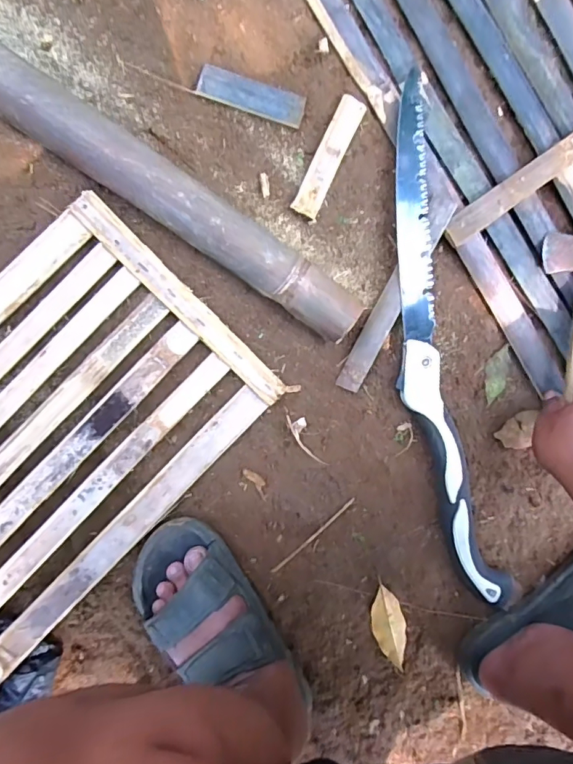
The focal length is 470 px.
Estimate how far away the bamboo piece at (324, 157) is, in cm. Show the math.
Edges: (357, 98), (301, 215)
Physical size ≈ 14.0 cm
Size in the image = √((357 − 301)² + (215 − 98)²) = 130 px
Distance = focal length × physical size / size in the image = 470 × 14.0 / 130 = 50.6 cm
